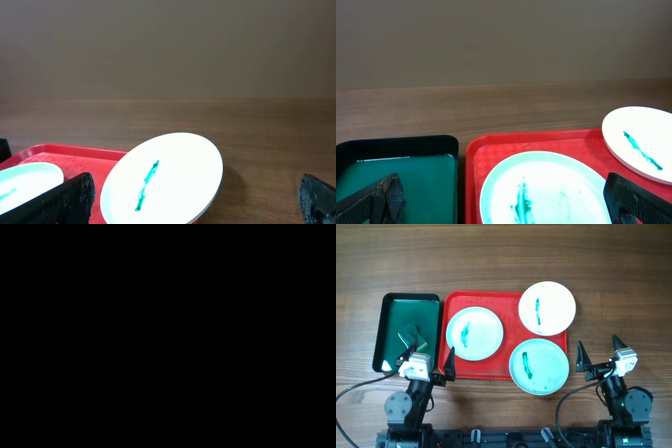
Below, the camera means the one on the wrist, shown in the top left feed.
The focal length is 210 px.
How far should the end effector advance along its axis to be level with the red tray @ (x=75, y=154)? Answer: 278 mm
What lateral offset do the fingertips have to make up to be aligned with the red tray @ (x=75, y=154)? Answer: left by 251 mm
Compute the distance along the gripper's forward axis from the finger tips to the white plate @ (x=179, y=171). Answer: 193 mm
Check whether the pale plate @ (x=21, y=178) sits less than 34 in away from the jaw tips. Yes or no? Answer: yes
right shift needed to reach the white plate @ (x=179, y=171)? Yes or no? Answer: no
